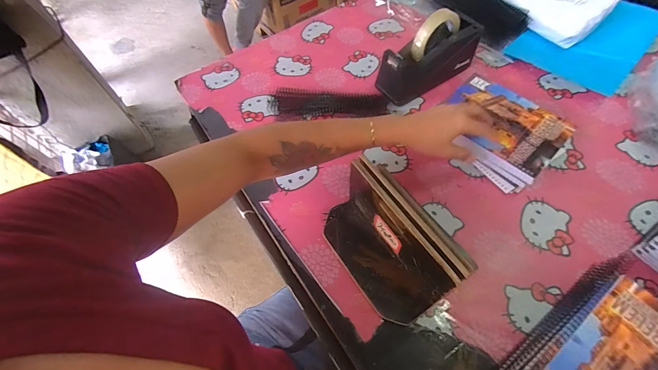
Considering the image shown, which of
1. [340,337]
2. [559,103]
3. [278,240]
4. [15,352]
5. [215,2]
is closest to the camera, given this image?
[15,352]

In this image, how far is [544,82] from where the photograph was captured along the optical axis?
2.127ft

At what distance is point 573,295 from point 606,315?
0.286 ft

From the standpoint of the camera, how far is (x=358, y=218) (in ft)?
1.660

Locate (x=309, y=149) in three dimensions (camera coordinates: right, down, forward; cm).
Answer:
(-2.7, -4.7, 42.2)

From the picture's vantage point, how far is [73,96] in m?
1.273

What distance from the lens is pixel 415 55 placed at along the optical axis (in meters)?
0.605

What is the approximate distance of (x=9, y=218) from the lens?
19.6 centimetres

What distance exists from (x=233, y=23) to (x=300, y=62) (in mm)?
2157

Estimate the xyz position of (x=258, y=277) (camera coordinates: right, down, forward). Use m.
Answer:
(-0.315, 0.410, 1.400)

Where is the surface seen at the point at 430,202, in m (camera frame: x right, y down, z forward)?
(0.167, 0.028, 0.517)

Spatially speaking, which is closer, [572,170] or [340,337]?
[340,337]

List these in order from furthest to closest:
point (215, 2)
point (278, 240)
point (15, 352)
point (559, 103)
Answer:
point (215, 2) → point (559, 103) → point (278, 240) → point (15, 352)

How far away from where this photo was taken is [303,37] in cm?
76.9

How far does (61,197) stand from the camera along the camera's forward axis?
0.730 ft

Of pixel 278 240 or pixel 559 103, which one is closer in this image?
pixel 278 240

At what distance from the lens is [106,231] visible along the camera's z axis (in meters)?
0.229

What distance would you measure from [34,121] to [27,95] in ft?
0.342

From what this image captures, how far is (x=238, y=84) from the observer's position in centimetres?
69.1

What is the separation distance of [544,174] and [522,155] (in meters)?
0.072

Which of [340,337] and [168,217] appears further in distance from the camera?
[340,337]

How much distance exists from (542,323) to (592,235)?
166 mm

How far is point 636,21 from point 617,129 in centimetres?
28.4
